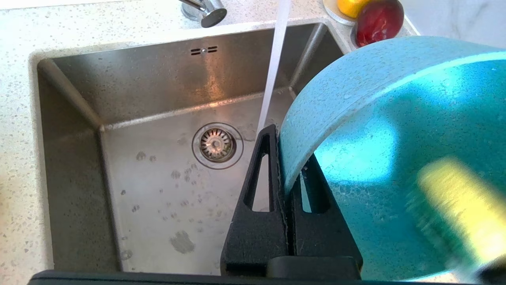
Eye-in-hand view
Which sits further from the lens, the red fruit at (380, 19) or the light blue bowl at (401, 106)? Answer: the red fruit
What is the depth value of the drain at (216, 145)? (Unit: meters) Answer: 0.623 meters
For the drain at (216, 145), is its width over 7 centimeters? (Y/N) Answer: Y
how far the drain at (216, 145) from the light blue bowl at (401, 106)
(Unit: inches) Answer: 20.1 inches
